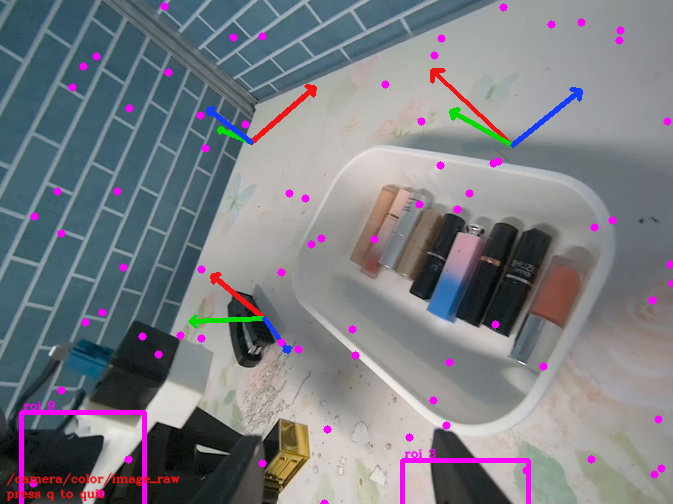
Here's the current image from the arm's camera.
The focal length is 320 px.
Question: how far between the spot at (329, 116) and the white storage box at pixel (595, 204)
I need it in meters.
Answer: 0.410m

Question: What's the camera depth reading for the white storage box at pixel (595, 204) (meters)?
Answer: 0.185m

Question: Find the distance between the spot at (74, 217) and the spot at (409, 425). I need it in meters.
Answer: 0.638m

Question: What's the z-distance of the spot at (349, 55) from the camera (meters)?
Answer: 0.559m

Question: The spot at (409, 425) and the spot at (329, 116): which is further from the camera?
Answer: the spot at (329, 116)

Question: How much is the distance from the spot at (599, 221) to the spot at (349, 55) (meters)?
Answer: 0.496m

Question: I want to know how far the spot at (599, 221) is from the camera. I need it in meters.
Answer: 0.182m

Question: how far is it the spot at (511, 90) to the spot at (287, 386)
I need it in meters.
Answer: 0.381m

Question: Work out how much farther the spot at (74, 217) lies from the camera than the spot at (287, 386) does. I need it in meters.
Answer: 0.198m

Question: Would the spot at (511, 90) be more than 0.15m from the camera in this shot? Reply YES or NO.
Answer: YES

